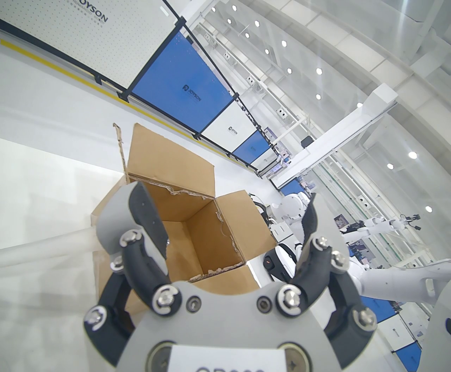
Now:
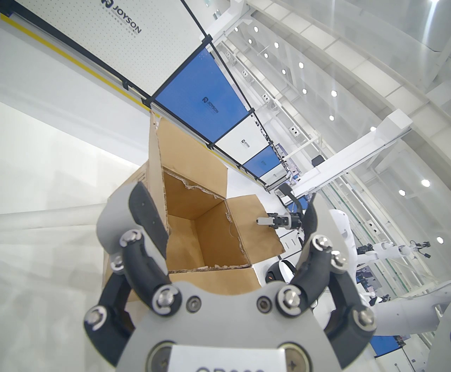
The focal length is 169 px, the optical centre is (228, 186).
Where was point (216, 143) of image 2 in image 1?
[202, 133]
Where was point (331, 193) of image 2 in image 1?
[322, 173]
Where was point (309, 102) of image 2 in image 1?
[295, 82]
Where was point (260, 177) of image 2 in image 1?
[251, 163]
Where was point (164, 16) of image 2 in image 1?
[131, 0]
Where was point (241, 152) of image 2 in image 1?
[229, 140]
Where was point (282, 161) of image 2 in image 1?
[271, 145]
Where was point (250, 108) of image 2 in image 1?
[234, 93]
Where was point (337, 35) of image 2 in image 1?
[318, 10]
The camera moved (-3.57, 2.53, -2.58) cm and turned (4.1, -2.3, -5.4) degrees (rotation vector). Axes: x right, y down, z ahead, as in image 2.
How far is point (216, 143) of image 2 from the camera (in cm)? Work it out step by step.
Match in image 1: (202, 133)
Lens distortion: small
Corrected for the turn = (202, 133) rotated by (-4.1, 2.3, 5.4) degrees = (214, 144)
Parallax in x = 214 − 216 = -2 px, too small to triangulate
Estimated depth ≈ 326.7 cm
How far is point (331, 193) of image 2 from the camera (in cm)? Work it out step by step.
Match in image 1: (322, 173)
Lens distortion: small
Corrected for the turn = (322, 173) rotated by (-4.1, 2.3, 5.4) degrees = (331, 194)
Parallax in y = 194 − 193 = 1 px, too small to triangulate
Estimated depth ≈ 619.8 cm
